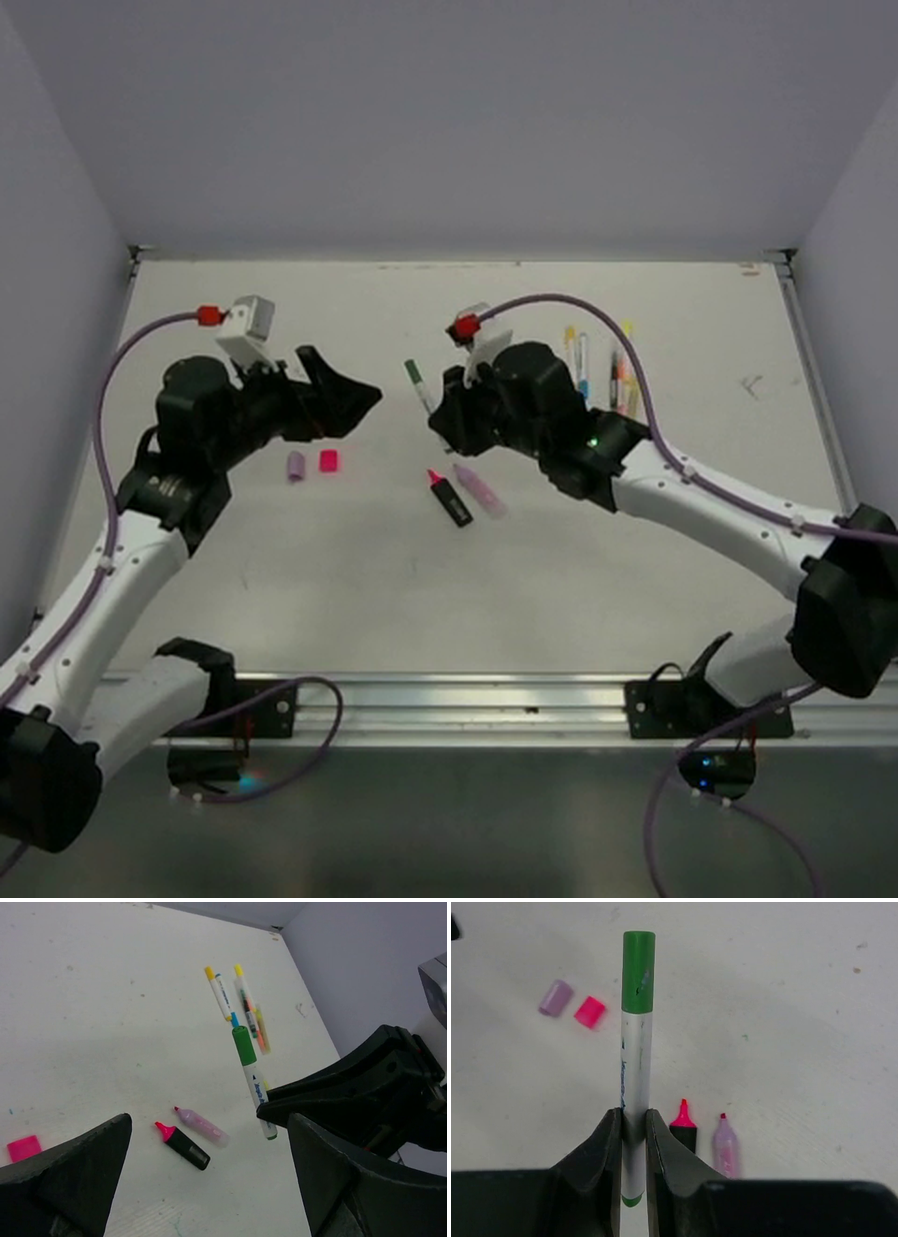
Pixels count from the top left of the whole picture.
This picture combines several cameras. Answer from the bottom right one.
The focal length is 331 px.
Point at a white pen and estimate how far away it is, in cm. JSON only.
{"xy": [634, 1055], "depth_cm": 13.0}
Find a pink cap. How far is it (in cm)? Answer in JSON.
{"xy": [588, 1012], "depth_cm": 36.9}
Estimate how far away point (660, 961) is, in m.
0.375
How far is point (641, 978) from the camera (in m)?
0.122
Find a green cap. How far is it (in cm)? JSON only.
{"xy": [638, 971], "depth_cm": 12.1}
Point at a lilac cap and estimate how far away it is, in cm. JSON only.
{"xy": [554, 997], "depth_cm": 37.7}
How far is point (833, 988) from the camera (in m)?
0.322
